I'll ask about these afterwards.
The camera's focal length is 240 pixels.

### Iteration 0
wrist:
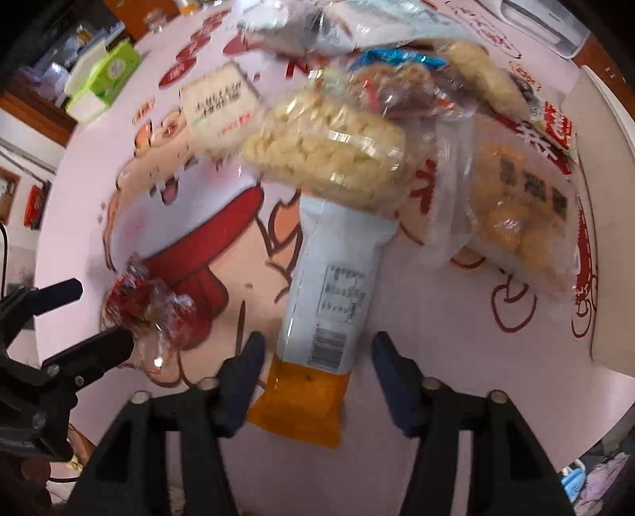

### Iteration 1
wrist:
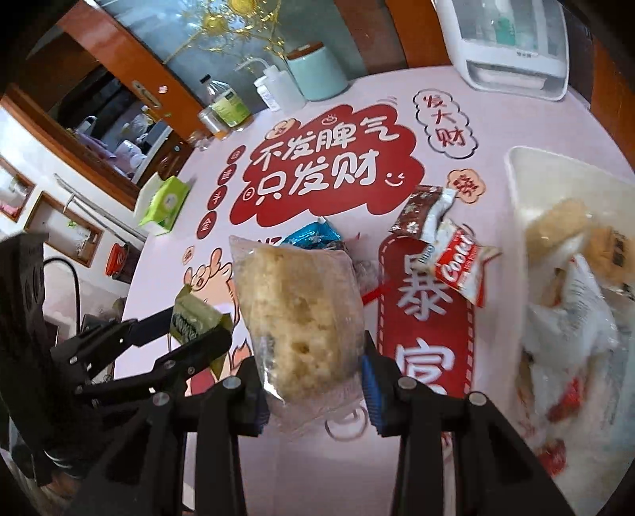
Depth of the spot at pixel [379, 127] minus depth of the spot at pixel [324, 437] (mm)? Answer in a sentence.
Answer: The gap is 136 millimetres.
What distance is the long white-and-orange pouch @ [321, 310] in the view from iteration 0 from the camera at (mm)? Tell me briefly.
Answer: Around 111 millimetres.
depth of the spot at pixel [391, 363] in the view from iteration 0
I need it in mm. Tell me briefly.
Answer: 85 millimetres, roughly.
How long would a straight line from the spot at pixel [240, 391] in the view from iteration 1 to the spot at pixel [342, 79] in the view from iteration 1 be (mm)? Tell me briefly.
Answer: Around 586 millimetres.
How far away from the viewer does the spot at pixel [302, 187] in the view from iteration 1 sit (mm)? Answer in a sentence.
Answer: The camera is 348 millimetres from the spot at pixel [302, 187] in the view from iteration 1.
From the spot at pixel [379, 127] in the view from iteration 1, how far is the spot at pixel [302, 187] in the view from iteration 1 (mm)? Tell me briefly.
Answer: roughly 166 millimetres
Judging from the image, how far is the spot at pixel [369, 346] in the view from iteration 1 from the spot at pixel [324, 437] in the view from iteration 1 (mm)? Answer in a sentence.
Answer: My estimate is 164 millimetres.
